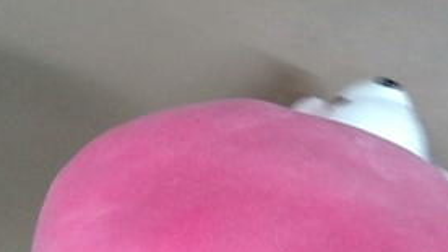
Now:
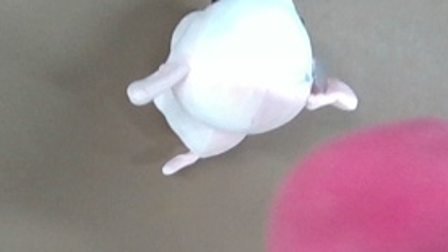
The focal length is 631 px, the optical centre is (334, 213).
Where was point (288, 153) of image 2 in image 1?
hidden
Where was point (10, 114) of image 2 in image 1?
hidden
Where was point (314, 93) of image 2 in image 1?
hidden
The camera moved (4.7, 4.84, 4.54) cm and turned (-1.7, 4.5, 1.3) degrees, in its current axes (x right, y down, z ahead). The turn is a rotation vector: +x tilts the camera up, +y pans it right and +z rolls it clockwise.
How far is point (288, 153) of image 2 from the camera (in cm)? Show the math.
Same point in image 1: hidden, so can't triangulate
Depth ≈ 62.7 cm
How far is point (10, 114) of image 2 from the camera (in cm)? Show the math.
Same point in image 1: hidden, so can't triangulate
Depth ≈ 52.0 cm
